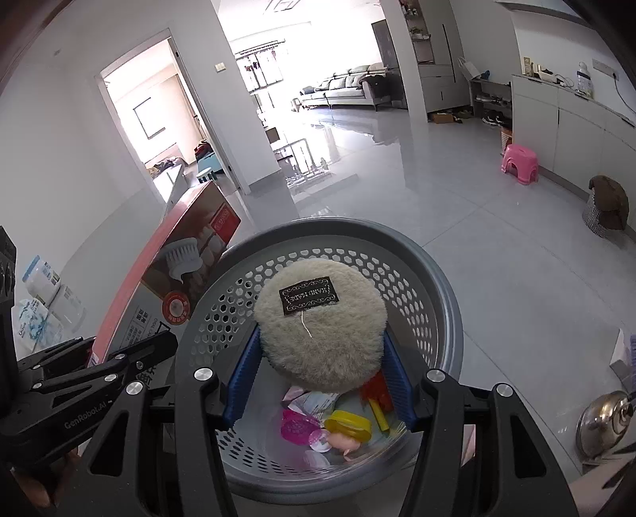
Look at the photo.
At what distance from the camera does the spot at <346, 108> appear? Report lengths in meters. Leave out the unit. 4.20
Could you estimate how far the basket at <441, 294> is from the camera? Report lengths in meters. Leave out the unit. 0.15
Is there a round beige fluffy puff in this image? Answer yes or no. Yes.
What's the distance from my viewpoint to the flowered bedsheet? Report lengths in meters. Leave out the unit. Not in frame.
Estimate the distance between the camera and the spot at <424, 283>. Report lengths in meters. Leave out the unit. 0.18
